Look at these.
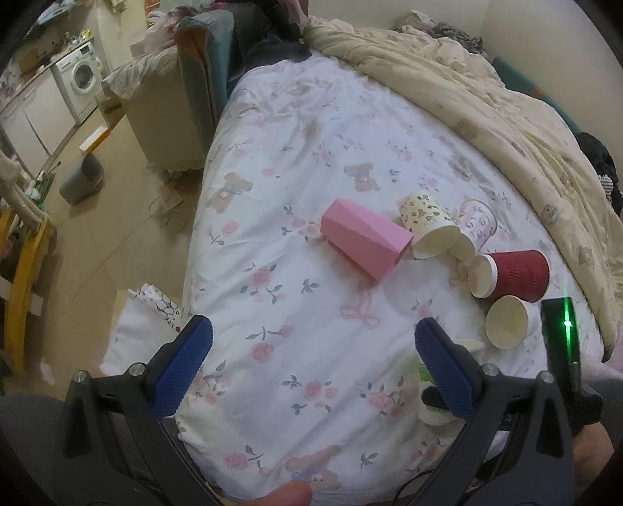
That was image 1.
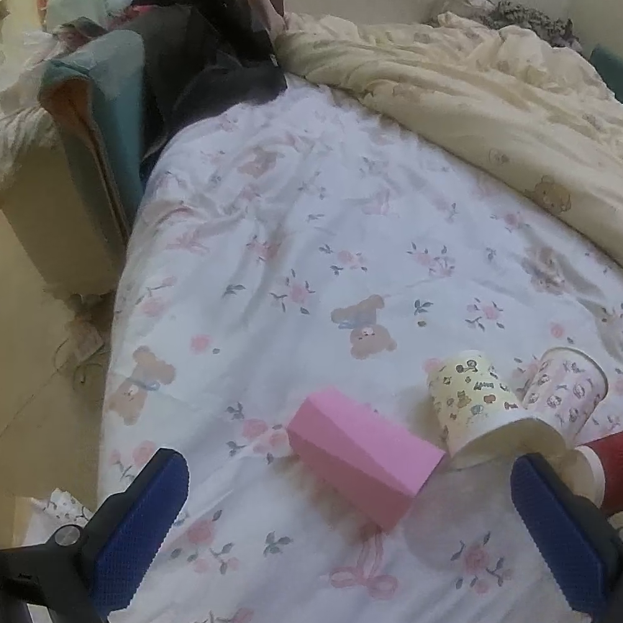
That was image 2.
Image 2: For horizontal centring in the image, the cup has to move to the left.
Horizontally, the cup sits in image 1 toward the right.
